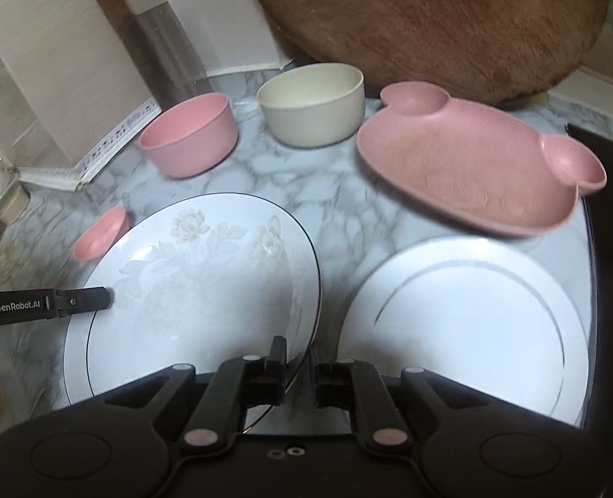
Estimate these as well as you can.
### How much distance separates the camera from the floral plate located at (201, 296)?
Roughly 20.7cm.

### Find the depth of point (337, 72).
Roughly 32.5cm.

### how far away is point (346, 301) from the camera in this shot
Roughly 21.0cm.

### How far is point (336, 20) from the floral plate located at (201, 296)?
Roughly 31.1cm.

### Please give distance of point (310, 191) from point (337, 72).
Roughly 15.9cm.

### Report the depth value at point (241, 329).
Roughly 18.7cm.

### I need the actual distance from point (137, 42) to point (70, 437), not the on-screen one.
Roughly 43.6cm.

